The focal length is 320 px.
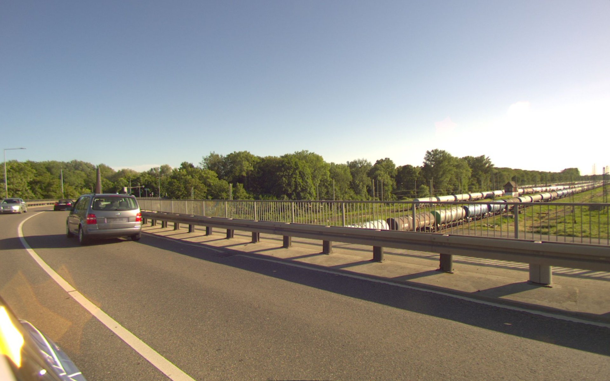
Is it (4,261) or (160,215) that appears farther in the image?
(160,215)

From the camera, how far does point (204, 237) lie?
1050cm

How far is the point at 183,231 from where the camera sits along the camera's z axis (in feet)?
40.0

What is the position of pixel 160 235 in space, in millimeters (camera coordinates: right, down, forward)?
(-5254, 1689, 11923)

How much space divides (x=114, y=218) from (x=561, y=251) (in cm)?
999

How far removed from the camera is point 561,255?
14.2ft

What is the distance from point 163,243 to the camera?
34.4ft

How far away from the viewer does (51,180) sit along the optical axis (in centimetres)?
7330

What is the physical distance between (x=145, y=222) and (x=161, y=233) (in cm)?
297

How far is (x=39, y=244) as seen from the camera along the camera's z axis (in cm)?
1013

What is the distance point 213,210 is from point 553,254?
14217 millimetres

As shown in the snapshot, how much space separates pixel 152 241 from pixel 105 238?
5.26ft

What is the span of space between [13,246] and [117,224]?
3834 millimetres

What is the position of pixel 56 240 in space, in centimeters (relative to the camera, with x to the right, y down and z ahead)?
(-861, 176, 1117)

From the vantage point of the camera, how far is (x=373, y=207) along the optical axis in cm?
940

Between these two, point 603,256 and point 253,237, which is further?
point 253,237

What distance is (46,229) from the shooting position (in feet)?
50.1

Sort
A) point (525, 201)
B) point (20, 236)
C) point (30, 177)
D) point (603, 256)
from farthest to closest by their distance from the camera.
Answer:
point (30, 177) > point (20, 236) > point (525, 201) > point (603, 256)

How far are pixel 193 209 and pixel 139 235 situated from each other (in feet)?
27.8

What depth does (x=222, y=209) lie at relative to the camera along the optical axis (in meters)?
15.8

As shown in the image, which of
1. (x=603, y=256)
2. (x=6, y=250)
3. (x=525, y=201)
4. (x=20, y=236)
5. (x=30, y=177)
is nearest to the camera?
(x=603, y=256)

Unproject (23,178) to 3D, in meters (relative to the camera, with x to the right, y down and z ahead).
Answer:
(-56.96, -2.19, 65.27)

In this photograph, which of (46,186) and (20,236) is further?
(46,186)
